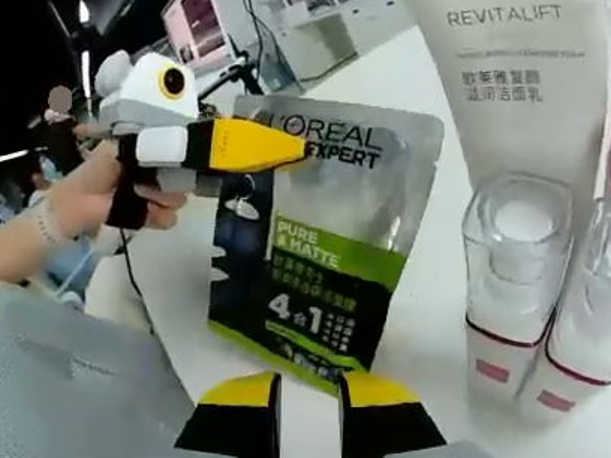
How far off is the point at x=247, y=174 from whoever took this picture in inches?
6.9 in
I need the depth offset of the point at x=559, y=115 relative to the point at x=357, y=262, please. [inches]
-3.5 in
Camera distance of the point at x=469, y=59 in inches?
2.7 in
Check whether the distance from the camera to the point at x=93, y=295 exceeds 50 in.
nope
